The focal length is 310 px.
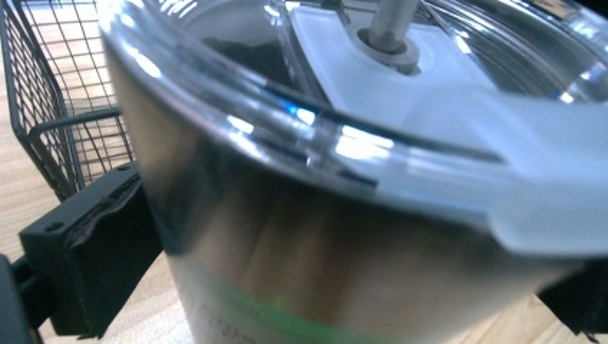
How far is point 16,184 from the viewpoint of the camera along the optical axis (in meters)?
0.198

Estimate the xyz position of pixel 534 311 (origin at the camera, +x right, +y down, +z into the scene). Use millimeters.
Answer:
(145, 88, 194)

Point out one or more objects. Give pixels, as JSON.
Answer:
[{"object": "wire basket", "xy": [65, 108]}, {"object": "clear lid", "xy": [400, 108]}]

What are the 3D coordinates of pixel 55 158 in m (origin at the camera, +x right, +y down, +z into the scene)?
(-0.115, -0.006, 0.142)

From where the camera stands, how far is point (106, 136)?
9.20 inches

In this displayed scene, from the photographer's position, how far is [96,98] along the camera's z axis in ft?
0.856

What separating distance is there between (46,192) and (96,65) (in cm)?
15.0

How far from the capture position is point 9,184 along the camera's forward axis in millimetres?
197

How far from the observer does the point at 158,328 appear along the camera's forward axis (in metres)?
0.156

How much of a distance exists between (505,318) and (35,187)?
0.306 meters

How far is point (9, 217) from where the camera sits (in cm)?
18.2

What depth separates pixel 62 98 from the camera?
9.74 inches

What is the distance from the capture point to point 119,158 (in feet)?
0.732

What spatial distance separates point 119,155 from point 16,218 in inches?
2.69
